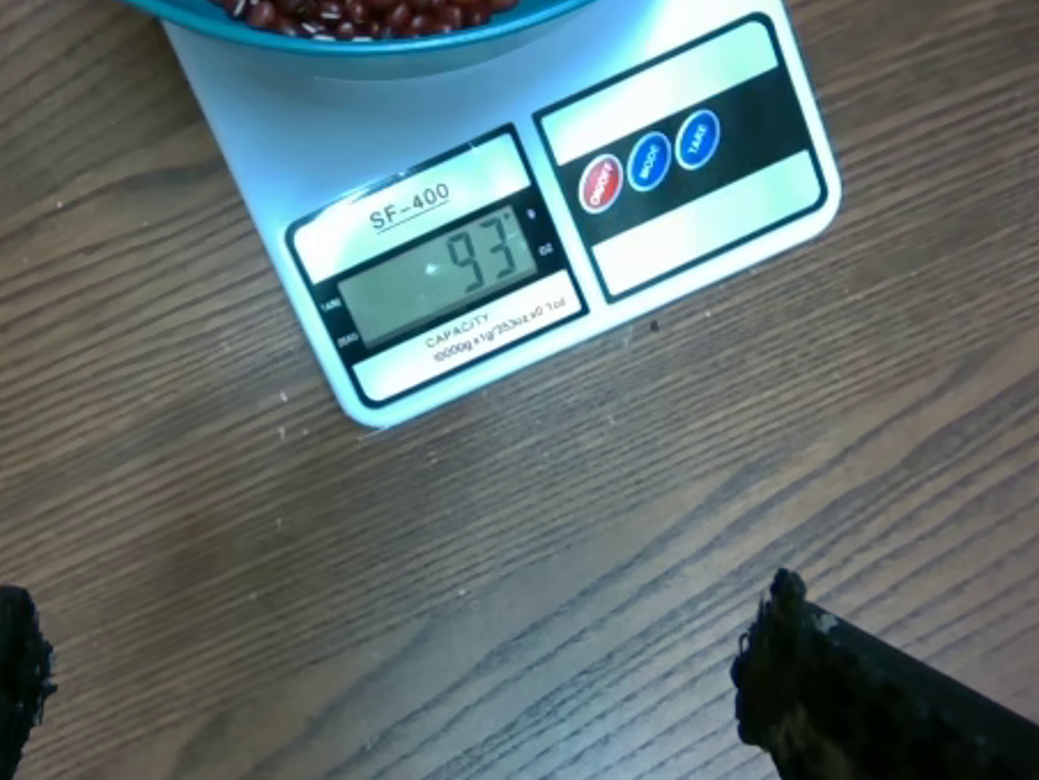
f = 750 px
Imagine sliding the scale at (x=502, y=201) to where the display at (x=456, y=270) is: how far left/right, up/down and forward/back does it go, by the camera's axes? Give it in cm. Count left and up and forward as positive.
(+1.2, -1.8, +0.3)
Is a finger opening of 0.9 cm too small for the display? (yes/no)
yes
